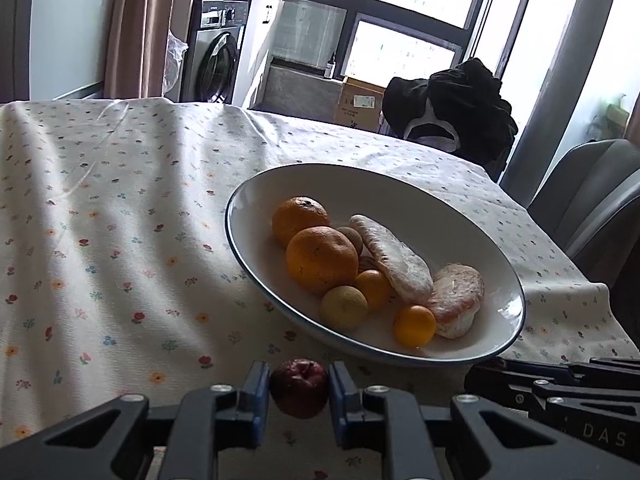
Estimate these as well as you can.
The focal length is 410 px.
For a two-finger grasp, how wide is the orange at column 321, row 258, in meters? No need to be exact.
Something like 0.04 meters.
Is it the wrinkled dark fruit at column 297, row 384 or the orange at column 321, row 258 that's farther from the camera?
The orange is further away.
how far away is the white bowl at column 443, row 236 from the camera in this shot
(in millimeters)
Close to 318 millimeters.
